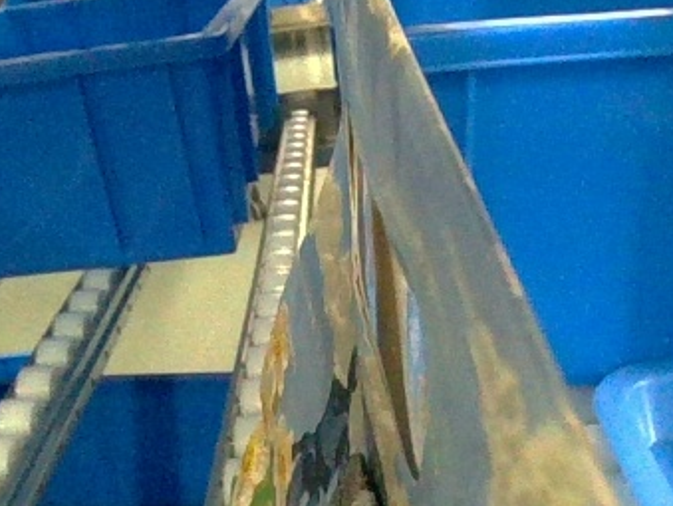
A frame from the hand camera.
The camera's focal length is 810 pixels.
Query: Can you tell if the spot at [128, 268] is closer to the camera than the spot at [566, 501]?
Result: No.
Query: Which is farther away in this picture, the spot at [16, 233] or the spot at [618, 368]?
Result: The spot at [16, 233].
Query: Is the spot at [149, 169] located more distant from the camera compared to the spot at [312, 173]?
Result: No.
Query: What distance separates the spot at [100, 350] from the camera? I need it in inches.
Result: 22.5 inches.
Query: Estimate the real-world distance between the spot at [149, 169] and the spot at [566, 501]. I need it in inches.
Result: 22.4 inches.
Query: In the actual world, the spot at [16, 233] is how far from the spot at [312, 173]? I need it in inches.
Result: 12.9 inches.
